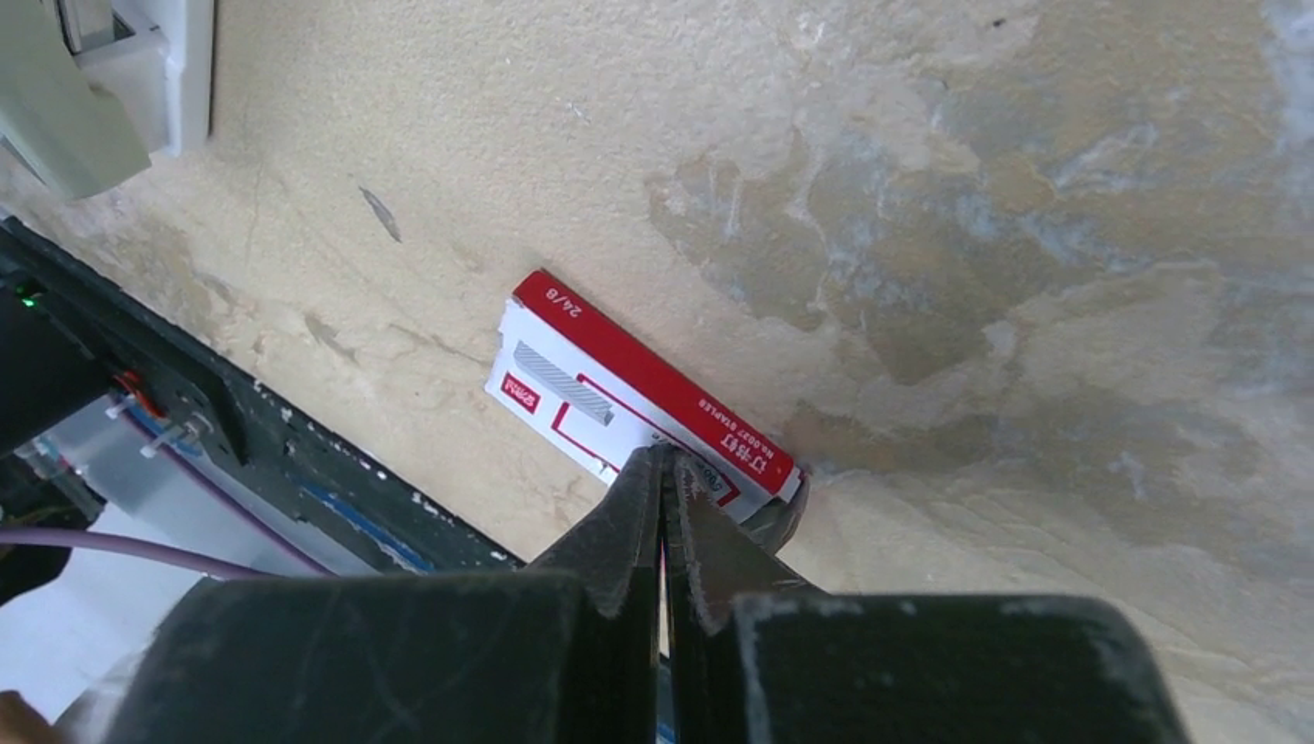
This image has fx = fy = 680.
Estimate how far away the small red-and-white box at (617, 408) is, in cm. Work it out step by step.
Actual size ≈ 7.8 cm
Edge pixels: (500, 319), (788, 539)
Size in the image = √((788 − 500)² + (539 − 319)²) = 362 px
Depth = focal length × actual size ÷ size in the image = 680 × 7.8 ÷ 362 = 14.7 cm
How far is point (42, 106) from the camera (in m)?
0.127
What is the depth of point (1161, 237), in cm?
8.2
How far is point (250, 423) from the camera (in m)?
0.312
